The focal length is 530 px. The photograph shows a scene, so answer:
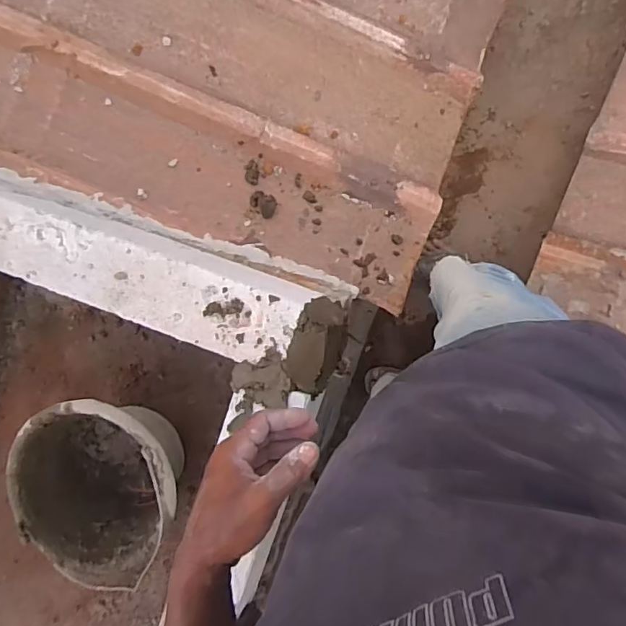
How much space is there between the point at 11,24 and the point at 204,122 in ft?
1.236

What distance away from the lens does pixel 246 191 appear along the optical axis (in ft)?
3.442

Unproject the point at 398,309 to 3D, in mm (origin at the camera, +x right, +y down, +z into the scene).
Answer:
(170, -8, 1045)

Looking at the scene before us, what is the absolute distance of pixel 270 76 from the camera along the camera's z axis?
1.026 meters

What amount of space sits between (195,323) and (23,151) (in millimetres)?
572

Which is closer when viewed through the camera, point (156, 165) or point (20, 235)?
point (20, 235)

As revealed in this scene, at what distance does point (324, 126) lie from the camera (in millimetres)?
1034

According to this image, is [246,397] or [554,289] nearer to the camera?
[246,397]

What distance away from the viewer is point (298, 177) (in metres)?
1.058

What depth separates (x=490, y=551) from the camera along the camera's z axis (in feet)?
0.774

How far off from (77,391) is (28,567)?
326 millimetres

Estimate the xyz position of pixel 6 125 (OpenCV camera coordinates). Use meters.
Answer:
(-0.564, -0.347, 0.981)

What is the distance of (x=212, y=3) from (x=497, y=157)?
727 mm

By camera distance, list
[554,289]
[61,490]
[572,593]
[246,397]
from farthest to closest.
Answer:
1. [554,289]
2. [61,490]
3. [246,397]
4. [572,593]

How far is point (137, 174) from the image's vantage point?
103.4 centimetres

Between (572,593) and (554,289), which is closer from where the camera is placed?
(572,593)

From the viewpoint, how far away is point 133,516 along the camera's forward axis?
841 mm

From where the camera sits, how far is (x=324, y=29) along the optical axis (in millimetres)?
994

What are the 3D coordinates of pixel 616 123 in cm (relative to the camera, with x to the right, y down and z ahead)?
(62.2, -38.8, 106.2)

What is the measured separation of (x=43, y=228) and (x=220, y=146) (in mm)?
435

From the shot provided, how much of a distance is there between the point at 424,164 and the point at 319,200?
0.733ft

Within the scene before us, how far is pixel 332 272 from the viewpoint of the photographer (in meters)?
1.048

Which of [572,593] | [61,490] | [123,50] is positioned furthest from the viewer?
[123,50]
